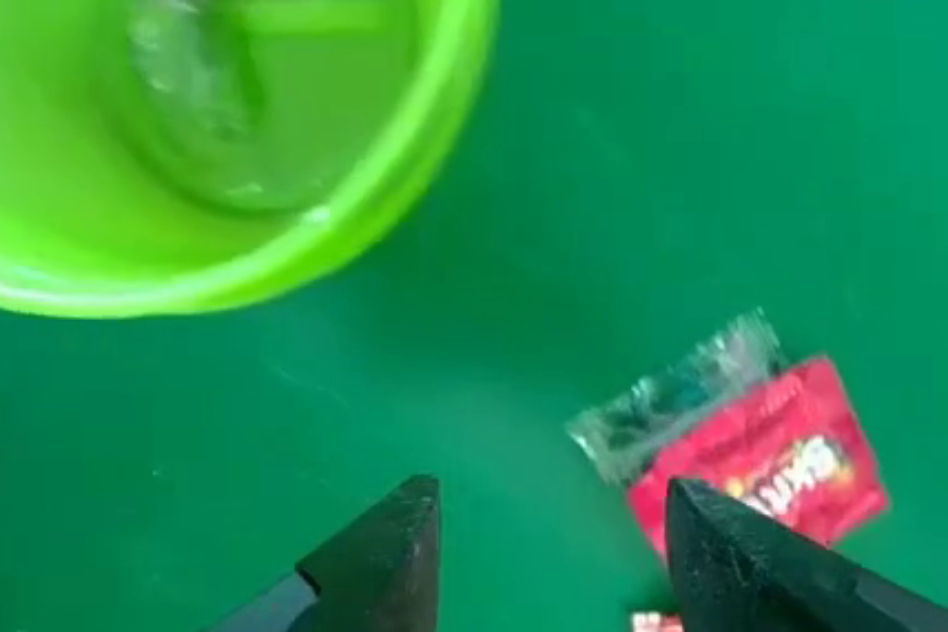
the on-screen vertical direction for getting the red packet seen at (780, 451) to the green cup seen at (7, 169) is up
Which way the green cup seen at (7, 169) moves to reach the red packet seen at (780, 451), left or right in the image: right.
